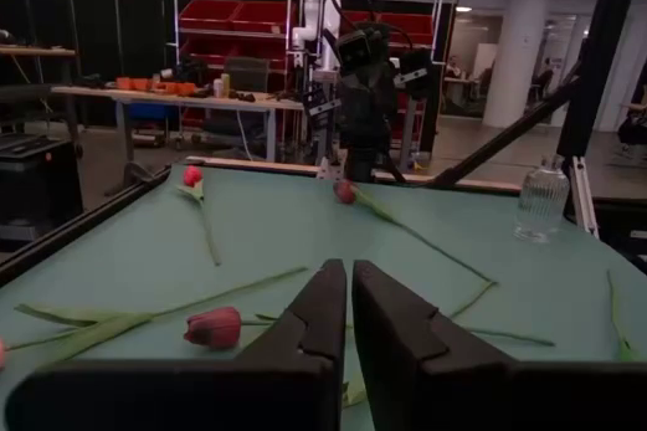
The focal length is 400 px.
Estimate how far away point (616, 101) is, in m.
4.85
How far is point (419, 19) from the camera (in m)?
4.33
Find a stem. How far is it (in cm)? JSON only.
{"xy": [540, 342], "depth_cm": 37.7}
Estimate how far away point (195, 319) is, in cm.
33.3
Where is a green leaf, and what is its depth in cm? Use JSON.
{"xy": [71, 317], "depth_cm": 34.7}
